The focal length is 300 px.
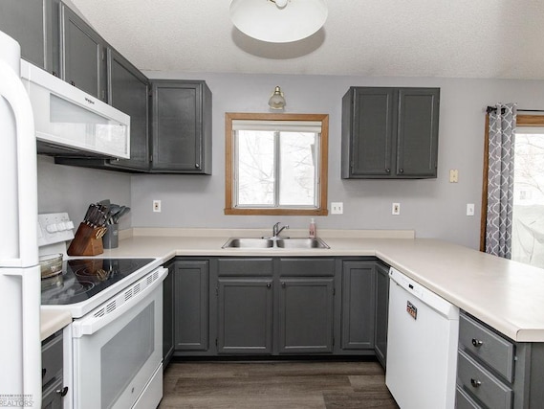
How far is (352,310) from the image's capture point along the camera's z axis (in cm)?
228

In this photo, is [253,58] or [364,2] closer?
[364,2]

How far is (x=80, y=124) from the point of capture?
4.61ft

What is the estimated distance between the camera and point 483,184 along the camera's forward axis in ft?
9.17

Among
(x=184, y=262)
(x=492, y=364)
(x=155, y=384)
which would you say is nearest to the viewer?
(x=492, y=364)

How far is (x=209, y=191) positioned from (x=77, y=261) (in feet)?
4.14

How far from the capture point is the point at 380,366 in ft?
7.44

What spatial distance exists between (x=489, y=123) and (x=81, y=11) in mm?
3427

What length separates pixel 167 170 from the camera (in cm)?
251

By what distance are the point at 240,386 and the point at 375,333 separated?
3.42 feet

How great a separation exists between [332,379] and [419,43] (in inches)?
104

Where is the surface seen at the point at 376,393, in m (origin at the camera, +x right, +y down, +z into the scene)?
(0.69, 1.24, 1.97)

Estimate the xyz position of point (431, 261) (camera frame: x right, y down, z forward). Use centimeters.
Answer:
(100, 35, 186)

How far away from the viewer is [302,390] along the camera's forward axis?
79.3 inches

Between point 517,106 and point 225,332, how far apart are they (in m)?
3.28

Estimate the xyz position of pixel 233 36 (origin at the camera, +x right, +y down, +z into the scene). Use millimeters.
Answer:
(-296, -1305, 2373)

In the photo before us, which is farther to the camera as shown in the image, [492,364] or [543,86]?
[543,86]

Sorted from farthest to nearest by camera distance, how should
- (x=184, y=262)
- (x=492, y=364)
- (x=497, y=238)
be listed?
(x=497, y=238)
(x=184, y=262)
(x=492, y=364)

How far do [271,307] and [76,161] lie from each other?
161 centimetres

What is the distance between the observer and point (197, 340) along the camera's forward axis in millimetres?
2272

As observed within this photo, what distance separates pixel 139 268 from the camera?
5.49 feet

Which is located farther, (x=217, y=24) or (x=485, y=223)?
(x=485, y=223)

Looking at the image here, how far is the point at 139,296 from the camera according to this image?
1491 mm
